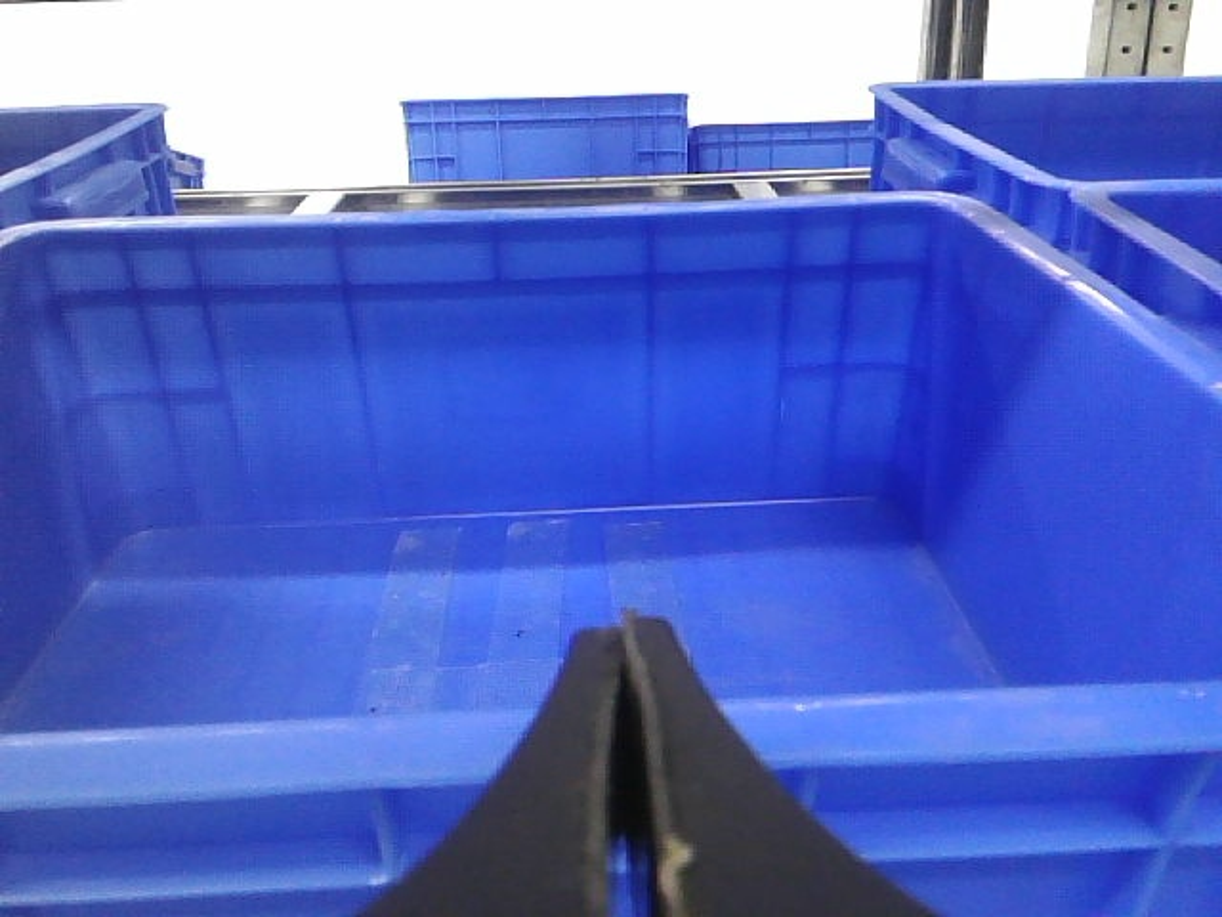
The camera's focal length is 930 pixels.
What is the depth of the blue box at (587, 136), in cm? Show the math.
Actual size ≈ 34.8 cm
Endpoints: (410, 141), (687, 134)
Size in pixels = √((687 - 410)² + (141 - 134)²) = 277 px
Distance = focal length · actual size / size in pixels = 930 · 34.8 / 277 = 116.8 cm
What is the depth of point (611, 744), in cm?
8.6
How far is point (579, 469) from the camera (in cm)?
45.1
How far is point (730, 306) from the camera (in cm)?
41.7
